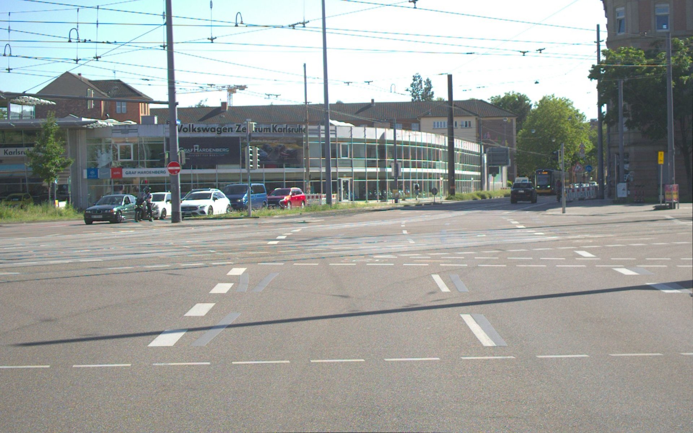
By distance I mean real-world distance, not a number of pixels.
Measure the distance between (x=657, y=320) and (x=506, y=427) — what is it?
710 cm

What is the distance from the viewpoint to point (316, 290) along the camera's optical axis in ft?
60.7

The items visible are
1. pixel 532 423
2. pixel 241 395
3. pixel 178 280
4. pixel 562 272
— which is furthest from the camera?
pixel 562 272

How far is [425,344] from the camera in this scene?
40.7 feet

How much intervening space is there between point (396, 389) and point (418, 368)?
112 cm

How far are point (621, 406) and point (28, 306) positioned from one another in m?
9.64

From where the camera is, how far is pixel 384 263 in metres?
23.3

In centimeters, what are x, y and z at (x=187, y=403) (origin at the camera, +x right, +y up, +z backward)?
(-116, -141, -913)

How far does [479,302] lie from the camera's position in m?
16.8

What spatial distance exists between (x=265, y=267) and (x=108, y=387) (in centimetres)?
1268

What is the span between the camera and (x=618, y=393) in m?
9.50

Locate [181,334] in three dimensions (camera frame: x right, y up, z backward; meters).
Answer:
(-1.76, -1.32, -13.41)

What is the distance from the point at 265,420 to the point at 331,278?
1188 centimetres

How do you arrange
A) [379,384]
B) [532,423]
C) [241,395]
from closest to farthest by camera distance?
[532,423] < [241,395] < [379,384]

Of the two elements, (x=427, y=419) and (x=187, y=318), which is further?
(x=187, y=318)

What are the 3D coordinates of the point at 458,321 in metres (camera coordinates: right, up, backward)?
(1.35, -1.28, -14.58)

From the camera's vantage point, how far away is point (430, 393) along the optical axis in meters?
9.47

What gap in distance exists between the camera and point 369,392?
31.4 feet

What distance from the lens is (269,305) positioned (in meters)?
16.4

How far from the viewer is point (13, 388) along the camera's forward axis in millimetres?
9792

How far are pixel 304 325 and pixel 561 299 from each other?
4545mm

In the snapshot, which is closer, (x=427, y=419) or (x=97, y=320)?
(x=427, y=419)
